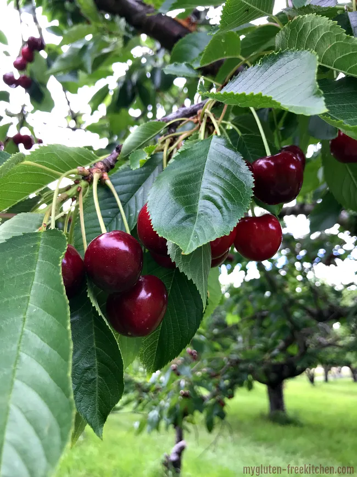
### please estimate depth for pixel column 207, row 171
approx. 21.1 cm

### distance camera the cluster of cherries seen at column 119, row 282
approx. 20.0 cm

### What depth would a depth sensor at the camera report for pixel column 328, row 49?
approx. 20.6 cm

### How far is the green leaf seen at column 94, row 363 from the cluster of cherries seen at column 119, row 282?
approx. 3.5 cm

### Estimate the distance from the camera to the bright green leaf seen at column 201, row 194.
approx. 20.2 cm

